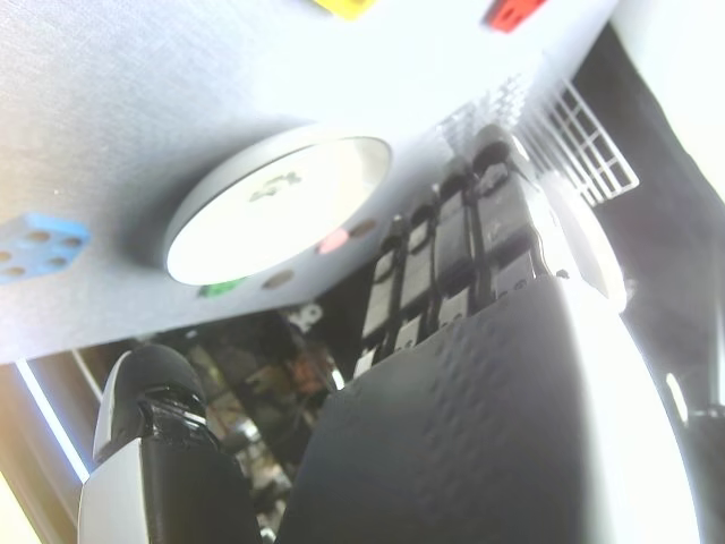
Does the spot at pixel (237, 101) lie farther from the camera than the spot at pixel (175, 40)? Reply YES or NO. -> YES.
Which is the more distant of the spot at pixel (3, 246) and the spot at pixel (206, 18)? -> Farther: the spot at pixel (3, 246)
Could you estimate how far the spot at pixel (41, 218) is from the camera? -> Somewhere near 17.1 cm.
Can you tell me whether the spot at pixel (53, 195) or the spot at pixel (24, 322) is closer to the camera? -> That's the spot at pixel (53, 195).
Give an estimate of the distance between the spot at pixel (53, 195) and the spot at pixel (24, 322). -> It's about 13.8 cm.
